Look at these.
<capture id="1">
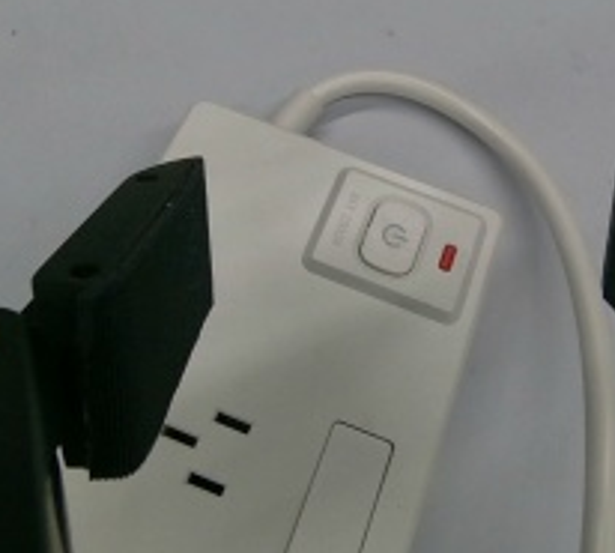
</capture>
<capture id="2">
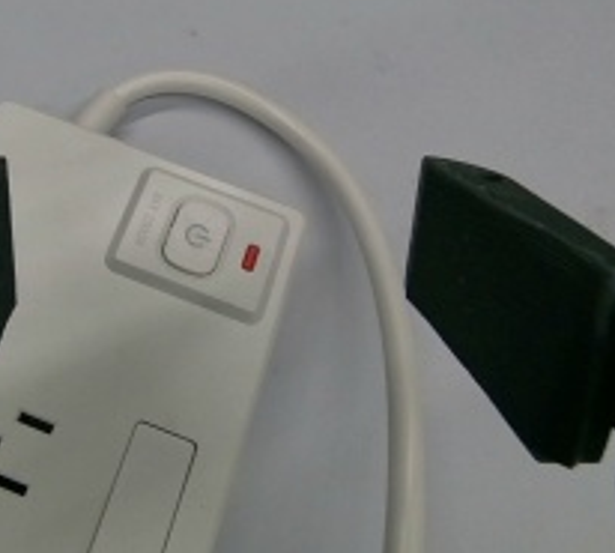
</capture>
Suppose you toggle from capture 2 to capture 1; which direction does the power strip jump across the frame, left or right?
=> right
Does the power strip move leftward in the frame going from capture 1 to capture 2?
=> yes
